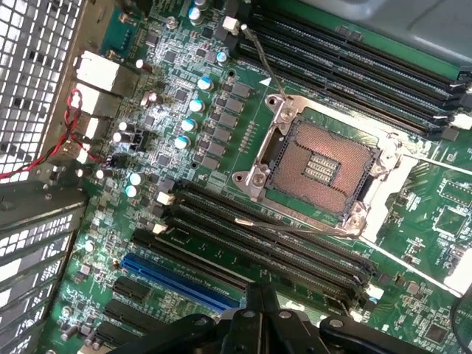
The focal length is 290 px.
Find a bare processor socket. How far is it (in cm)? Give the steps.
Location: (319, 167)
Edges: (280, 151), (362, 184)
Size in pixels = √((362 - 280)² + (184 - 151)²) = 88 px
Physical size ≈ 5.8 cm
Depth = focal length · physical size / size in pixels = 290 · 5.8 / 88 = 19.1 cm
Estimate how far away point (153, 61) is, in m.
0.198
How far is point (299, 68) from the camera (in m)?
0.188
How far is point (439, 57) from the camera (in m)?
0.176
